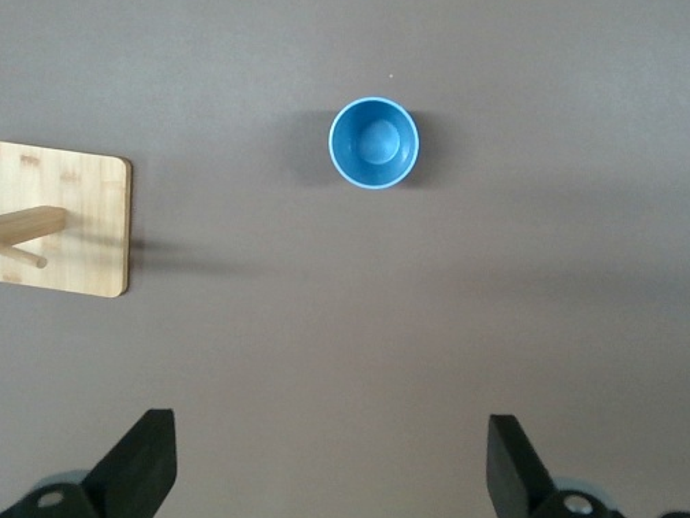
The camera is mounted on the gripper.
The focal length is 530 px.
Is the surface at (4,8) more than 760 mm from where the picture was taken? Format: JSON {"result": false}
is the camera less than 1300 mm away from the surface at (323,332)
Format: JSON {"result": true}
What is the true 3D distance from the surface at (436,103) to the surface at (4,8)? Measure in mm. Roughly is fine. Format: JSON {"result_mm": 466}
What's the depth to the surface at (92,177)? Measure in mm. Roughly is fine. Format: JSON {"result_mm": 588}
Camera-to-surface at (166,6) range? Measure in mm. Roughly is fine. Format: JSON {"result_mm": 548}
